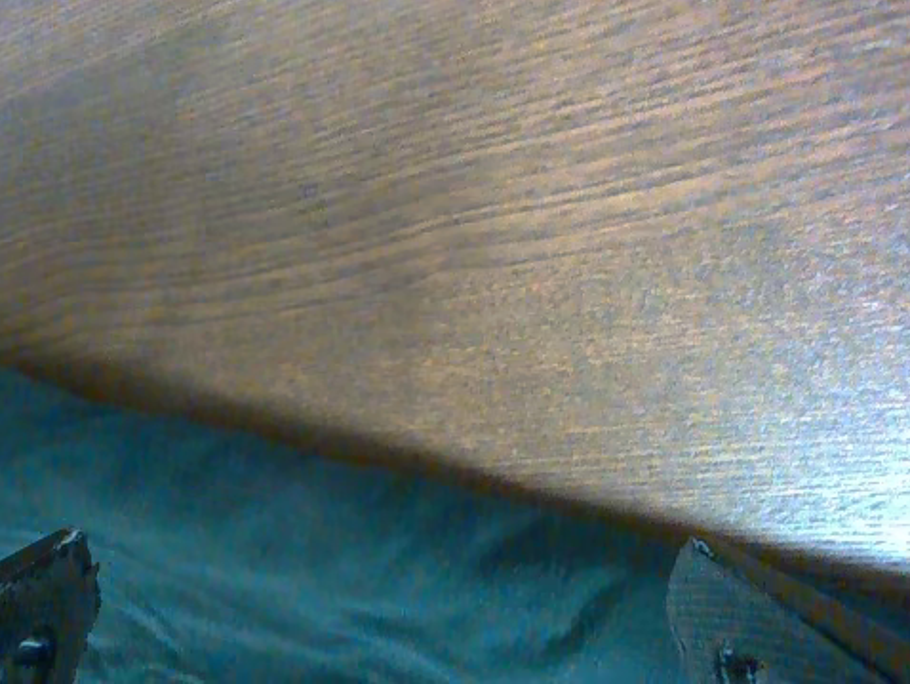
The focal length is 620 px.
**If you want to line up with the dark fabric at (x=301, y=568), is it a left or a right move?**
Left, judging by the image.

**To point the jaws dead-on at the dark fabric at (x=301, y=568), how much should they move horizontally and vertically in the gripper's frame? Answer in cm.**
The gripper should go 2.8 cm left and 8.5 cm down.

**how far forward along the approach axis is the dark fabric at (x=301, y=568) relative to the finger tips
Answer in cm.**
About 8.4 cm along the axis.

